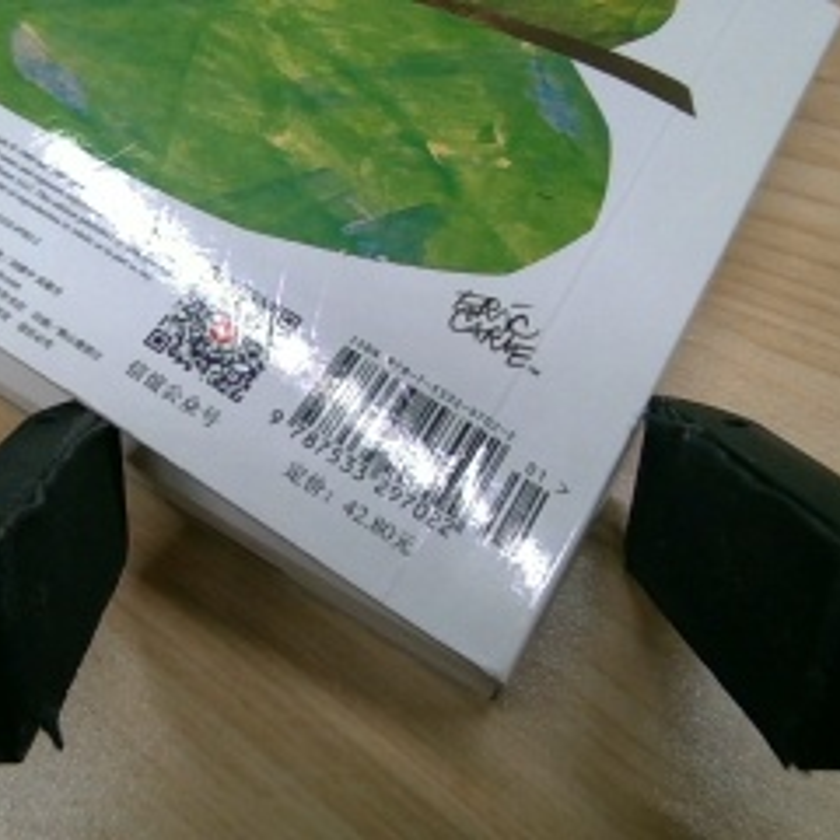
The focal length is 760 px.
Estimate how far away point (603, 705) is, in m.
0.096
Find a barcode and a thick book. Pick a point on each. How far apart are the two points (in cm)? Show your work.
Barcode: pixel (432, 453), depth ≈ 8.8 cm
Thick book: pixel (327, 229), depth ≈ 10.4 cm
Gap in the image plane ≈ 3.2 cm
Depth gap = 10.4 − 8.8 = 1.6 cm
Straight-line distance = √(gap in the image plane² + depth gap²) = √(3.2² + 1.6²) = 3.6 cm
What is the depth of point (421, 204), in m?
0.106
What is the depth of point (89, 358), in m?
0.091
